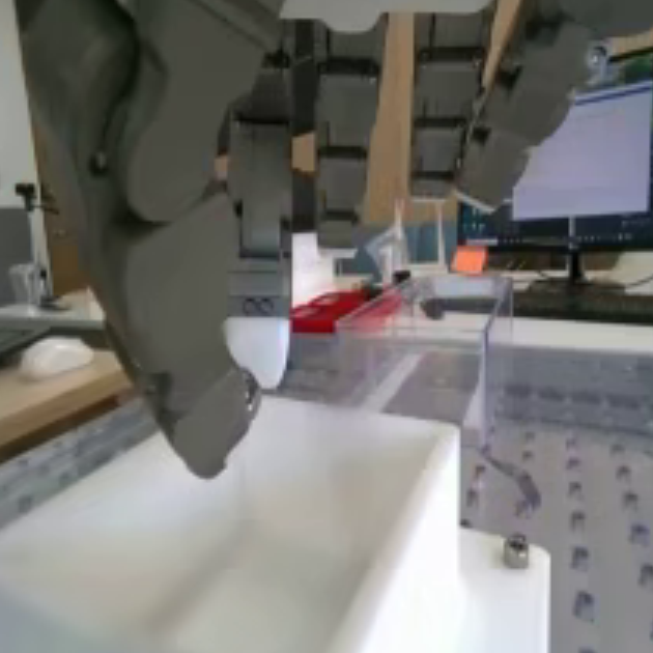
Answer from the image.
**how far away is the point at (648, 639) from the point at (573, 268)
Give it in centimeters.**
102.9 centimeters

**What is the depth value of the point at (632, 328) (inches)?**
28.8 inches

